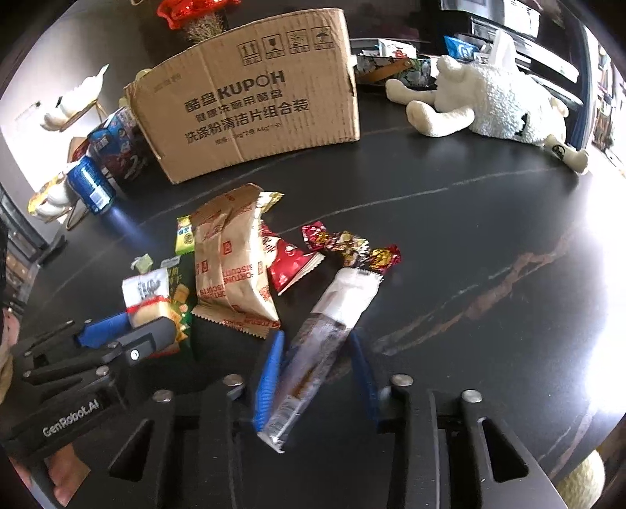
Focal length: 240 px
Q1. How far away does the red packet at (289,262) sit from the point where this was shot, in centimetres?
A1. 14.3 cm

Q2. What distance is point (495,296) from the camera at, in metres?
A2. 0.123 m

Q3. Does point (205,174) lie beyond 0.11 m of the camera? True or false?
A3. True

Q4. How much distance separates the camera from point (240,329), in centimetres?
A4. 14.0 cm

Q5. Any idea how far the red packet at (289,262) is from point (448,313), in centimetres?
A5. 10.0 cm

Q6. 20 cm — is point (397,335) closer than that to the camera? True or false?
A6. True

